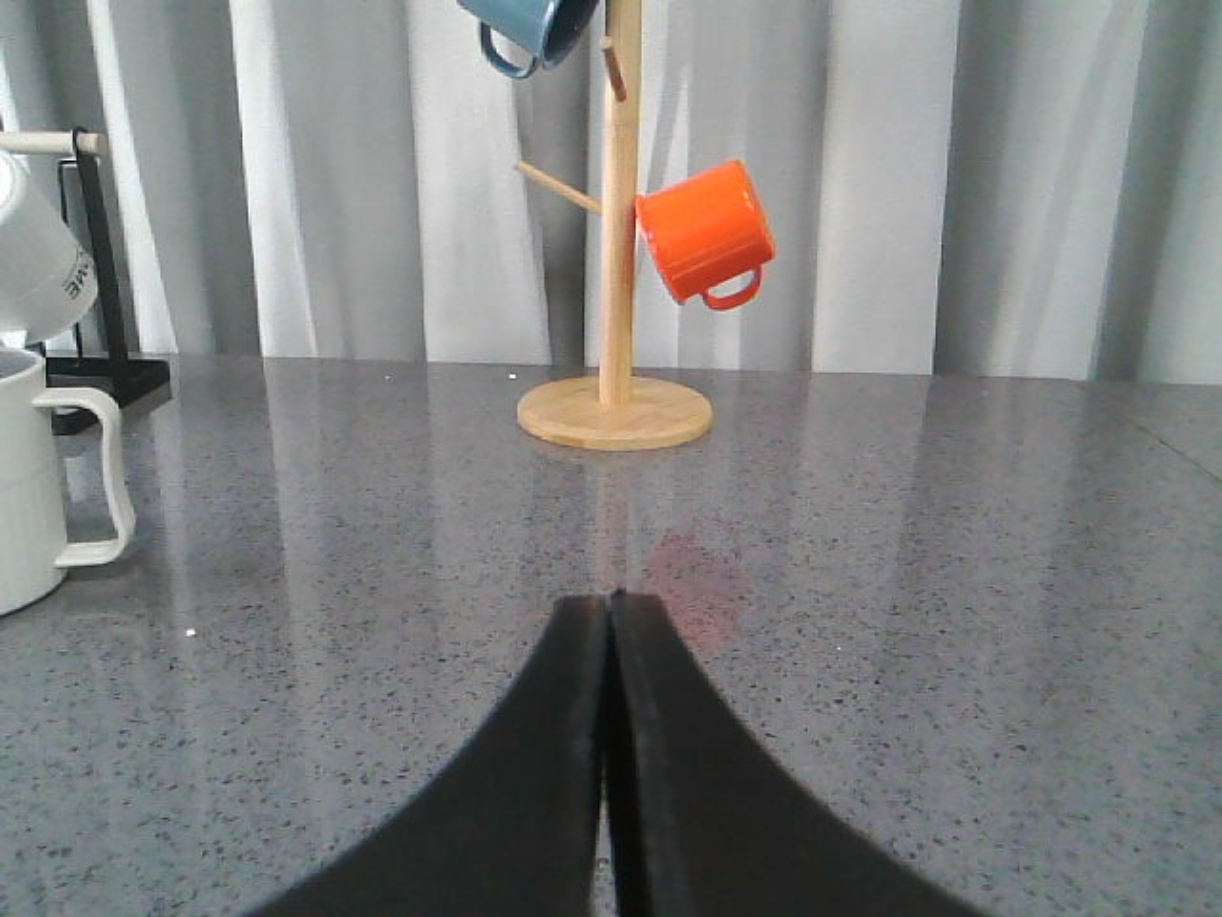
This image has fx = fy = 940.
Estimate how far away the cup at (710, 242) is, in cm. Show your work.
True size ≈ 7.0 cm
Edges: (656, 263), (767, 221)
Size in the image = √((767 - 656)² + (263 - 221)²) = 119 px
Depth = focal length × true size / size in the image = 940 × 7.0 / 119 = 55.3 cm
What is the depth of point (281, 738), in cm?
31.4
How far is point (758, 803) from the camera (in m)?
0.070
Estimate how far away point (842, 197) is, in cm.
70.7
